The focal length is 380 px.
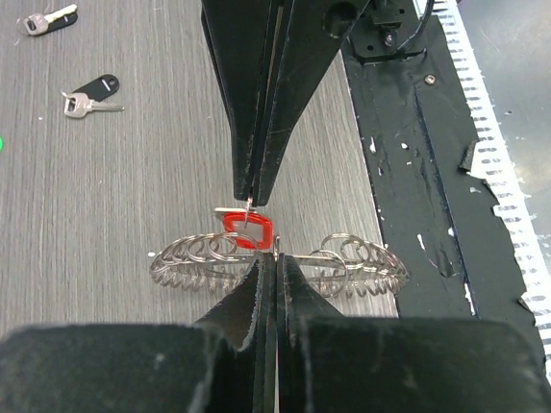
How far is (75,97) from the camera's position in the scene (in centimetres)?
35.3

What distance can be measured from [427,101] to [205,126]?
0.20 m

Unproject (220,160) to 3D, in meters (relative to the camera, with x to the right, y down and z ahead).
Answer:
(-0.048, -0.040, 0.334)

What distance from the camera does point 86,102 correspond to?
1.157 ft

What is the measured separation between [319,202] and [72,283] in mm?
211

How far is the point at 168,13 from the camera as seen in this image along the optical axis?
1.273 feet

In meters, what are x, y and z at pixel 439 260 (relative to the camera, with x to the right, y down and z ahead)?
(0.133, 0.044, 0.301)

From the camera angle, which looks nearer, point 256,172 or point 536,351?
point 256,172

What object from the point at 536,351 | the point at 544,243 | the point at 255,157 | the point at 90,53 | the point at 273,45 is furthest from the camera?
the point at 90,53

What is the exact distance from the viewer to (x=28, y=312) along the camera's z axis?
0.969 feet

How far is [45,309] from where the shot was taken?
0.971 ft

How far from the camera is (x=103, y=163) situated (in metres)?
0.34

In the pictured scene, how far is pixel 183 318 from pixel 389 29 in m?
0.33

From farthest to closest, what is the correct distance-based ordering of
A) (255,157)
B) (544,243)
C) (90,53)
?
(90,53)
(544,243)
(255,157)

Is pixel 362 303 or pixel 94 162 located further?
pixel 94 162

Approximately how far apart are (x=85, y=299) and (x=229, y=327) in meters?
0.27

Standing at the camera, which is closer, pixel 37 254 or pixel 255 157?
pixel 255 157

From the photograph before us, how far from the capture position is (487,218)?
31.0 cm

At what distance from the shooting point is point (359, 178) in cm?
32.6

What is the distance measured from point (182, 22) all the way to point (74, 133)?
0.15m

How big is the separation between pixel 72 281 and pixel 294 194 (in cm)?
19.3

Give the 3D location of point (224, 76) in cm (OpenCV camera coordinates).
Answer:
(-1.5, -3.7, 11.0)

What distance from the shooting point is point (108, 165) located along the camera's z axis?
0.34 metres
